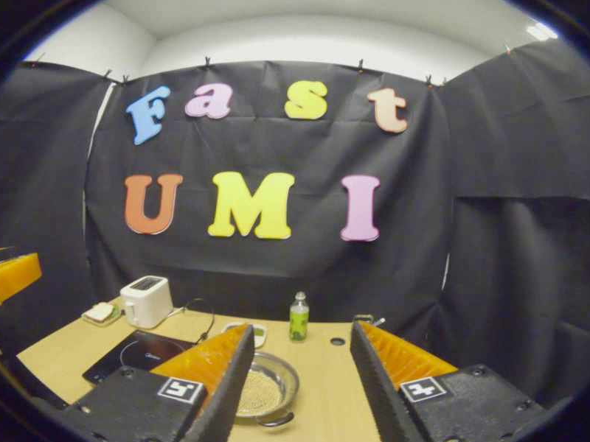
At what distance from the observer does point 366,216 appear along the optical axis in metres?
0.97

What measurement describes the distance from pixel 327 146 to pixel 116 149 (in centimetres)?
103.5

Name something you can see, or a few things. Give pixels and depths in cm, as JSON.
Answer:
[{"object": "wooden table", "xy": [328, 398], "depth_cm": 42.7}]

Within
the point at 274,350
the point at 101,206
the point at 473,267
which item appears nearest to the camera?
the point at 274,350

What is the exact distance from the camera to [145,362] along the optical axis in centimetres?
42.3

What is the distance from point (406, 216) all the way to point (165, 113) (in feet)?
4.18

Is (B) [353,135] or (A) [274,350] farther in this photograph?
(B) [353,135]

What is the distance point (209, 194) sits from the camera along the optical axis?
3.264ft

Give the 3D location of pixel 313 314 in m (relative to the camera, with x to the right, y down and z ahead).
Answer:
(0.081, 0.476, 0.986)

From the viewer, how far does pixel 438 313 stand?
0.90 m

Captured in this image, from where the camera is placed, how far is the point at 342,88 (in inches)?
38.64

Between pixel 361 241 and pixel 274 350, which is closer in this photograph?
pixel 274 350

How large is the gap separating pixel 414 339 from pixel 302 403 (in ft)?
2.69

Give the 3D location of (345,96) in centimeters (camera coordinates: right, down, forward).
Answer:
(23.9, -69.2, 98.1)

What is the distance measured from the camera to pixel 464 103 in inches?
30.92

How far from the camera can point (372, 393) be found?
7.5 centimetres

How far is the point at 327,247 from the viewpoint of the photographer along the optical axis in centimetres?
98.3

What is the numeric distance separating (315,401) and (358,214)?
803 mm
